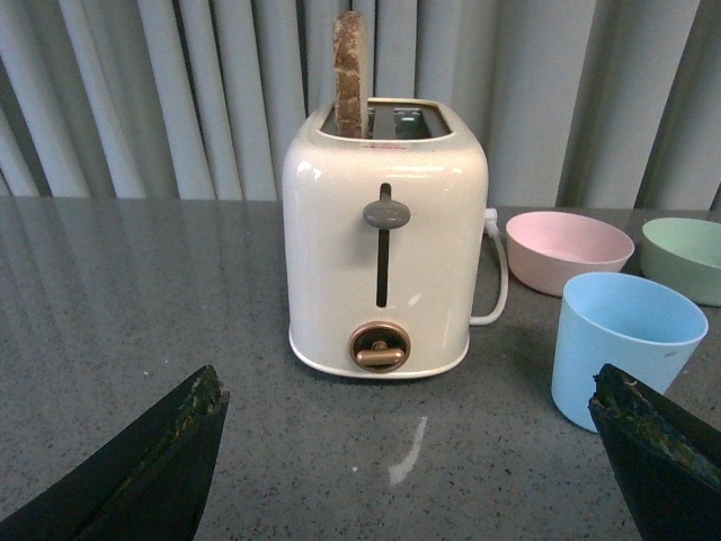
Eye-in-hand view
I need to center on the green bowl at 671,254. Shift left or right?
right
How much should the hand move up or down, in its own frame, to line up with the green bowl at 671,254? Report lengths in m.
0.116 m down
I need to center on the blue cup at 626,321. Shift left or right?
right
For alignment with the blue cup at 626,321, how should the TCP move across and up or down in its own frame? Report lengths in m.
0.167 m right and 0.104 m down
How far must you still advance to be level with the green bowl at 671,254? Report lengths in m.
0.285 m
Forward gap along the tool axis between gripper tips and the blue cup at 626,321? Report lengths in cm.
16.3 cm
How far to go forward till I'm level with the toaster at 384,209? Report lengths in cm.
13.7 cm
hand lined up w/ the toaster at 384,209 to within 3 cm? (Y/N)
Y
